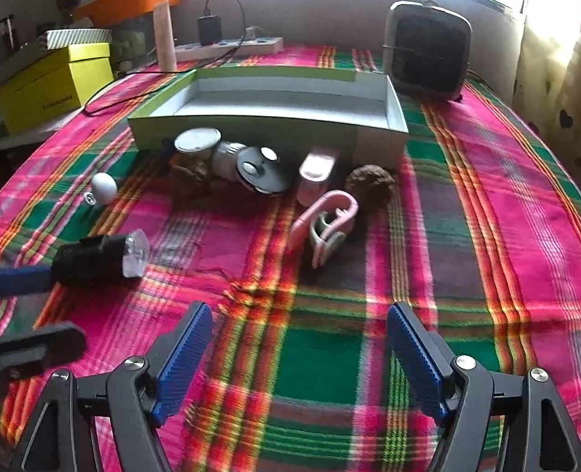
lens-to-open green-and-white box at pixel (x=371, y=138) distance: 0.189 meters
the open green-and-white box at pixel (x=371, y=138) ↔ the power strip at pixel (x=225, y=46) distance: 0.456 meters
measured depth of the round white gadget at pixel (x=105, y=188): 0.180 meters
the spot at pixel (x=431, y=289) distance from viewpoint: 0.140 meters
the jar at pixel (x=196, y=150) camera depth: 0.180 meters
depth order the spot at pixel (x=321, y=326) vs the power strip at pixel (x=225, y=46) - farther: The power strip at pixel (x=225, y=46)
